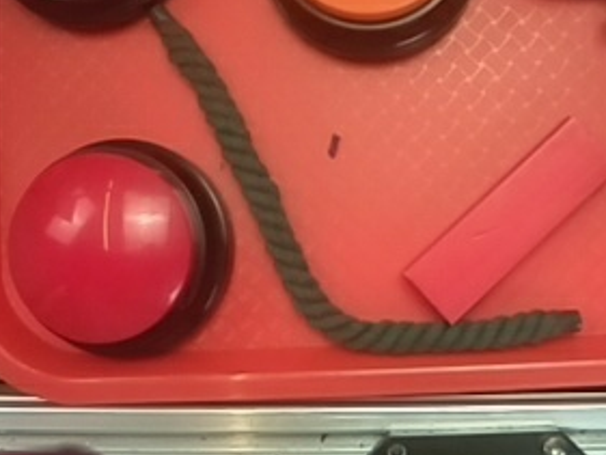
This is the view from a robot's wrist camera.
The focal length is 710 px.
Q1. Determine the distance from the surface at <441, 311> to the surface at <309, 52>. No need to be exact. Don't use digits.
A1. Five inches.

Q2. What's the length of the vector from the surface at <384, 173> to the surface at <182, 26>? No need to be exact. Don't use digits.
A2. Four inches.

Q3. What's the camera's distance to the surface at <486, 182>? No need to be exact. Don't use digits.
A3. Eleven inches.

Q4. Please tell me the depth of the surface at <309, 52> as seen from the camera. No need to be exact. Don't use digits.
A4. Twelve inches.

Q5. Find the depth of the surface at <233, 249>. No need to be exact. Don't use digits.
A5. Twelve inches.

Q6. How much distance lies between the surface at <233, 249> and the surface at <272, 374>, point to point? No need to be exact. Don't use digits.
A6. Two inches.

